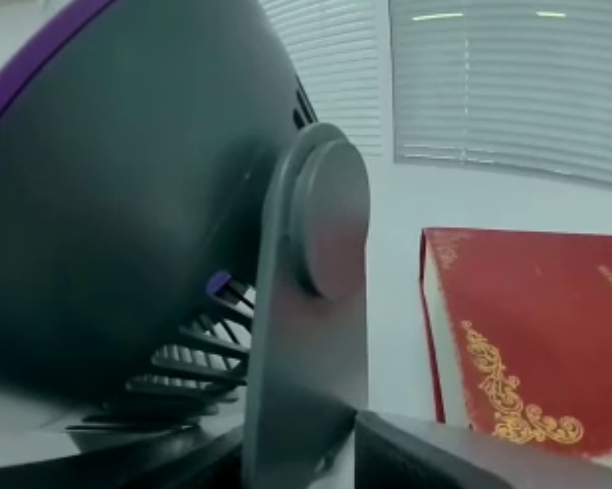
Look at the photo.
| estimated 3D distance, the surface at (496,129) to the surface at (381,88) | 26 centimetres |
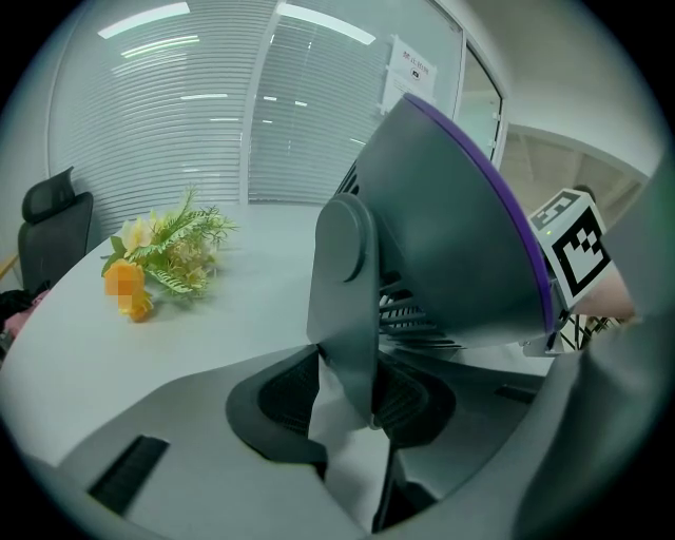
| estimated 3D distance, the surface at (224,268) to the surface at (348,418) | 23 centimetres |
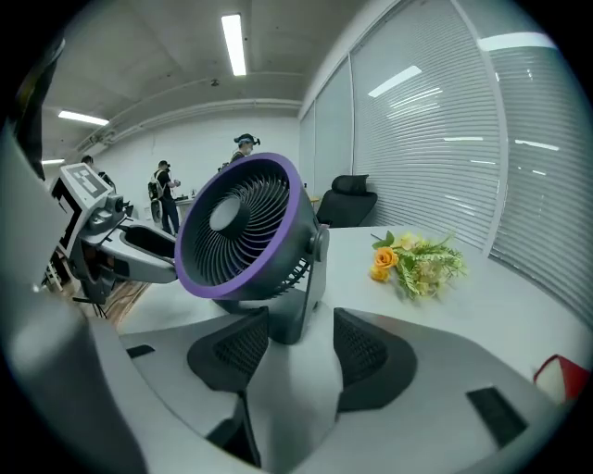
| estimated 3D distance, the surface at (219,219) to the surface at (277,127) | 375 centimetres |
